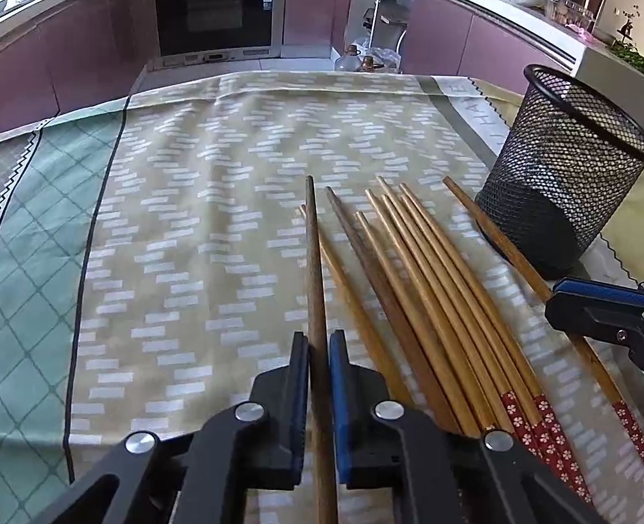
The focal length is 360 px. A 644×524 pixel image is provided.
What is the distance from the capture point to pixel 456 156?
24.7 centimetres

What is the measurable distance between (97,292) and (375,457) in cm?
14.5

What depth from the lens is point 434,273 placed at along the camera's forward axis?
171mm

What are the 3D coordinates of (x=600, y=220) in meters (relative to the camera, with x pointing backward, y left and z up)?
(-0.147, -0.150, 0.021)

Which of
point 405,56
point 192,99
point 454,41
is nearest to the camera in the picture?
point 192,99

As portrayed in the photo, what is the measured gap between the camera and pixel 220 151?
0.22m

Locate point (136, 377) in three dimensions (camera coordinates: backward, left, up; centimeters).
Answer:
(-12.5, 7.5, -4.7)

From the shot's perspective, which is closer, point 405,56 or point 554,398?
point 554,398

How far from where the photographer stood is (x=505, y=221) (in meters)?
0.18

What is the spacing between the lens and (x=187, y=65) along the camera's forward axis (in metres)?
1.99

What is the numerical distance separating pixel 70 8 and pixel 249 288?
52.78 inches

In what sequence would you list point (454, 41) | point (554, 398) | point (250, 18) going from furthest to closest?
1. point (250, 18)
2. point (454, 41)
3. point (554, 398)

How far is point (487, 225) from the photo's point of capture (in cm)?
19.2

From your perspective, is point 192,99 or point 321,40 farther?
point 321,40

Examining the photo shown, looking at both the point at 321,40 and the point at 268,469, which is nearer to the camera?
the point at 268,469

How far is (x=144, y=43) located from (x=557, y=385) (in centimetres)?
248.6

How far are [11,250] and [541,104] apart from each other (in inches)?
11.75

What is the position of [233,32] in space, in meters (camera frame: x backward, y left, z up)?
(-1.910, 0.573, 1.481)

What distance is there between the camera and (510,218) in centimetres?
17.7

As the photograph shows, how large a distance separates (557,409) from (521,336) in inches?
1.67

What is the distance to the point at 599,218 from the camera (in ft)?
0.48

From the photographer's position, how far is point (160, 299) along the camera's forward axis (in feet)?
0.49

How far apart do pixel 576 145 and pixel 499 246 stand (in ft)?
0.24
